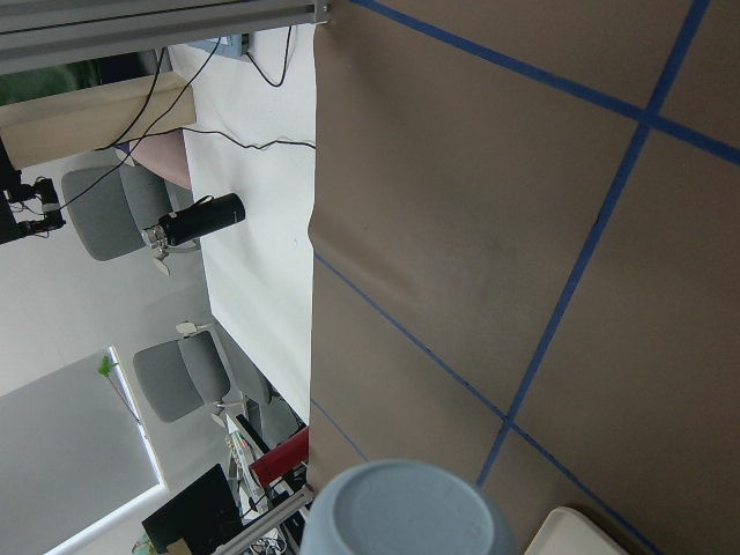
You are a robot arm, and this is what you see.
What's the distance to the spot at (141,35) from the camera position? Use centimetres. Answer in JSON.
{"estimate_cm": 47.8}
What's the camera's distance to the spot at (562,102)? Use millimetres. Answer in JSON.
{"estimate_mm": 440}
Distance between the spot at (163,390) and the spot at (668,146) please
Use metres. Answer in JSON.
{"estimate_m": 2.904}
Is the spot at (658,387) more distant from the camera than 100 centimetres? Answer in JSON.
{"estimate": false}
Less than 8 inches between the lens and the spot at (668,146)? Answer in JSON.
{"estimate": false}
